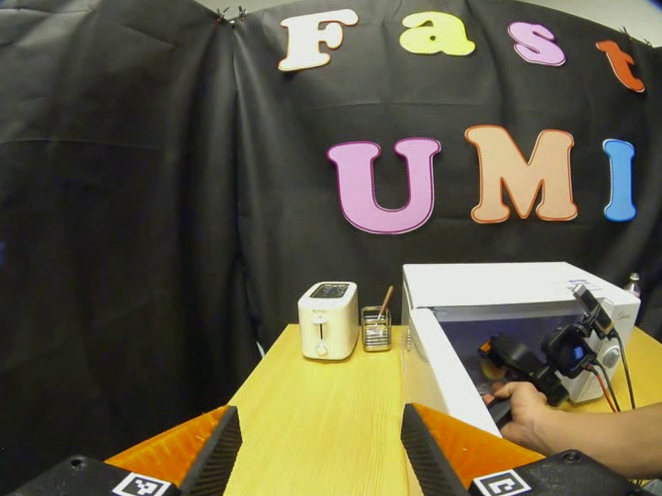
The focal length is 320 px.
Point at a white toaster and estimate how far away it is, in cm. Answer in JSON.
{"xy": [327, 302], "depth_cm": 67.2}
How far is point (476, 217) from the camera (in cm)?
75.9
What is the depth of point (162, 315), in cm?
62.6
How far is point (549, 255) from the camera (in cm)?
72.5
